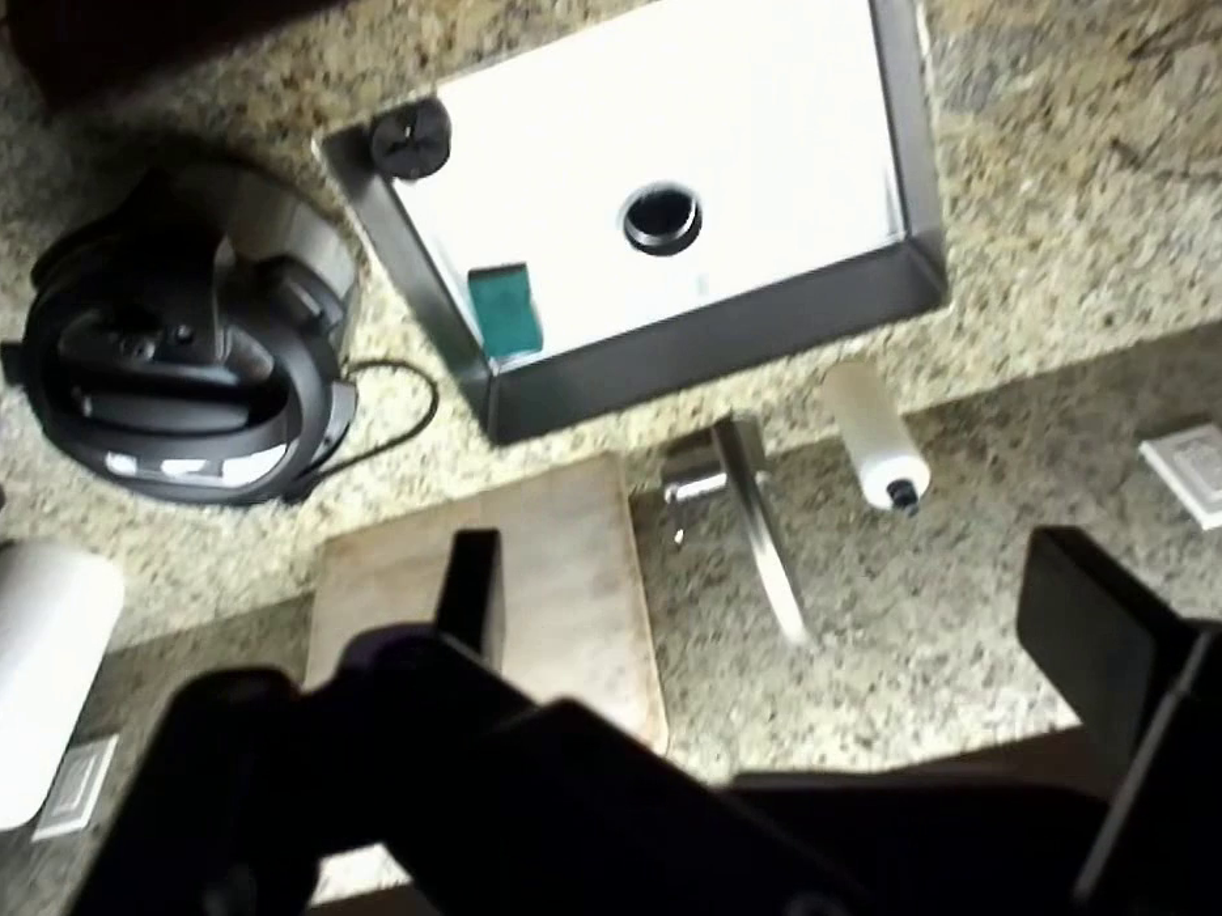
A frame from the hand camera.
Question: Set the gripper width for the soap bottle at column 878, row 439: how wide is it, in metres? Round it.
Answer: 0.07 metres

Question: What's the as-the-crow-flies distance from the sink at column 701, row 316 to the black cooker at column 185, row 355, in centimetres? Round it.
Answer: 65 centimetres

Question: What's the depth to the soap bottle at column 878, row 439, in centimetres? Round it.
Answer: 97 centimetres

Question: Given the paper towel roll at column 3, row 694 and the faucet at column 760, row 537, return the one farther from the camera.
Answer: the paper towel roll

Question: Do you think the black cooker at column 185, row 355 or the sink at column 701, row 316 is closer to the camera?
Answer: the black cooker

